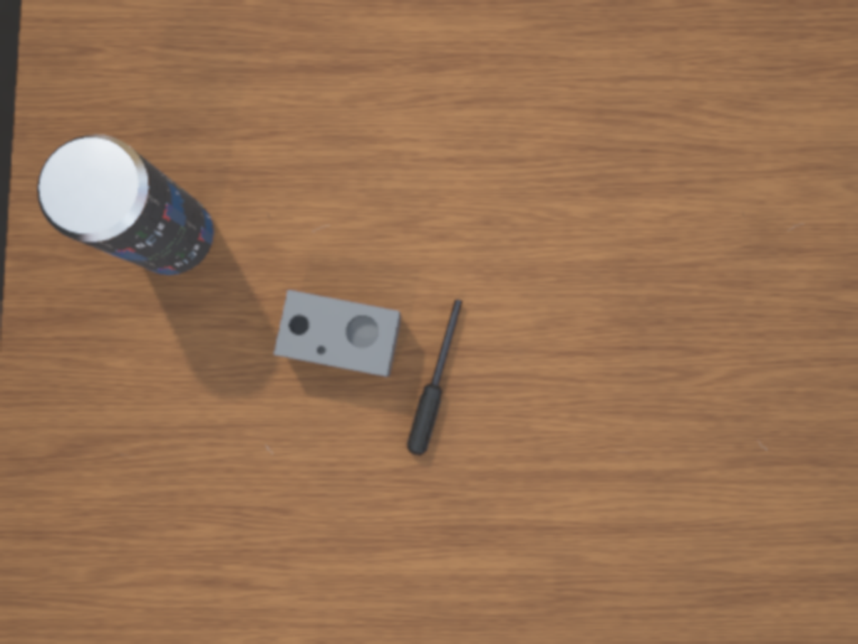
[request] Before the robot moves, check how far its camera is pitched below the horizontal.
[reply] 84 degrees.
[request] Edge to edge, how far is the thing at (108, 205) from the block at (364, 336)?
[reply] 7.8 centimetres.
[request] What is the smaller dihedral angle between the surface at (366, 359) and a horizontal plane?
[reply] 0 degrees.
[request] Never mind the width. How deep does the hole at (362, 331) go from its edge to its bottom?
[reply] 0.8 centimetres.
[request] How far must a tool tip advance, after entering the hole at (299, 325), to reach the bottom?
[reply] 1.8 centimetres.
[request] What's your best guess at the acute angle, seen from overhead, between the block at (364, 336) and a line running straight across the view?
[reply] 11 degrees.
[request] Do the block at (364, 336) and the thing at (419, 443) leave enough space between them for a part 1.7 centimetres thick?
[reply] Yes.
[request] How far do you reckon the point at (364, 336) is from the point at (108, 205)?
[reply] 18.5 centimetres.
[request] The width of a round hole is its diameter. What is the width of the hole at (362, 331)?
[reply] 2.4 centimetres.
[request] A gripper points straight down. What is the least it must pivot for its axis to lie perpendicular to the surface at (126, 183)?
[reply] 0 degrees.
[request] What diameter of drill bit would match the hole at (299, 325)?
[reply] 1.5 centimetres.
